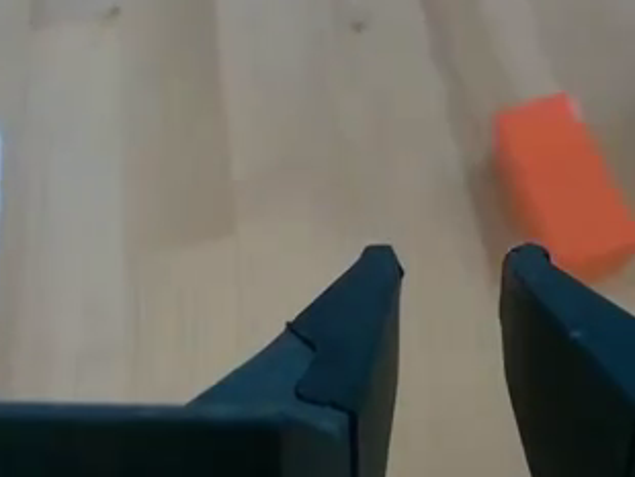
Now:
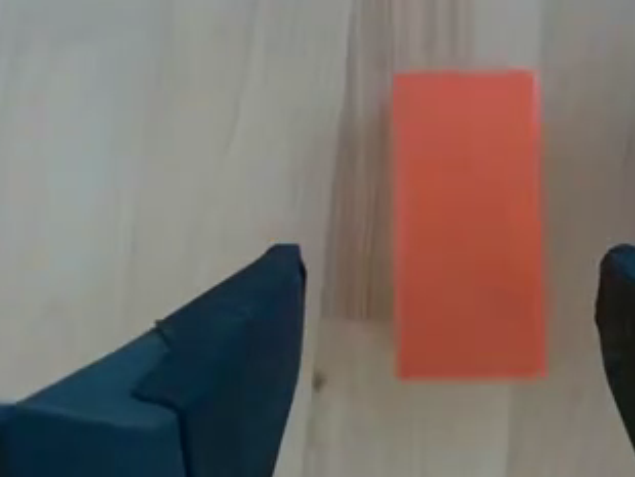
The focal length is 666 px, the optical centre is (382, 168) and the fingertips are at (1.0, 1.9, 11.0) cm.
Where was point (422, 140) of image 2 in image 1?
[522, 143]
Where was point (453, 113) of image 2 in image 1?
[533, 124]
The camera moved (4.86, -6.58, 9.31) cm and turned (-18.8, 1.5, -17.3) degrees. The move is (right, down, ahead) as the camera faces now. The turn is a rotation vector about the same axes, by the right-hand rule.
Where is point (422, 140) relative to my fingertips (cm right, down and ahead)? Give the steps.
Same point in image 1: (522, 143)
Lens distortion: small
Without the rotation = (522, 143) rotated by (18.8, -1.5, 17.3) degrees = (547, -38)
Disparity in y = -38 - 140 = -178 px
Pixels from centre = -38 - 168 = -206 px
Depth = (focal length × move down - pixels from centre × move ahead) / disparity = (666 × (-6.58) - (-206) × 9.31) / (-178) = (-4382.28 - (-1917.86)) / (-178) = -2464.42 / (-178) = 13.8 cm
Right of the camera = (x - centre x) × depth / focal length = (422 - 382) × 13.8 / 666 = 0.8 cm
Down from the camera = (y - centre y) × depth / focal length = (140 - 168) × 13.8 / 666 = -0.6 cm
From the fingertips = (right, down, depth) - fingertips = (0.8, -0.6, 13.8) - (1.0, 1.9, 11.0) = (-0.2, -2.5, 2.8) cm
Between the fingers? no
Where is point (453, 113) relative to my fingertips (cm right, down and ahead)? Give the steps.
Same point in image 1: (533, 124)
Lens distortion: small
Without the rotation = (533, 124) rotated by (18.8, -1.5, 17.3) degrees = (565, -55)
Disparity in y = -55 - 113 = -168 px
Pixels from centre = -55 - 168 = -223 px
Depth = (focal length × move down - pixels from centre × move ahead) / disparity = (666 × (-6.58) - (-223) × 9.31) / (-168) = (-4382.28 - (-2076.13)) / (-168) = -2306.15 / (-168) = 13.7 cm
Right of the camera = (x - centre x) × depth / focal length = (453 - 382) × 13.7 / 666 = 1.5 cm
Down from the camera = (y - centre y) × depth / focal length = (113 - 168) × 13.7 / 666 = -1.1 cm
From the fingertips = (right, down, depth) - fingertips = (1.5, -1.1, 13.7) - (1.0, 1.9, 11.0) = (0.5, -3.0, 2.7) cm
Between the fingers? no
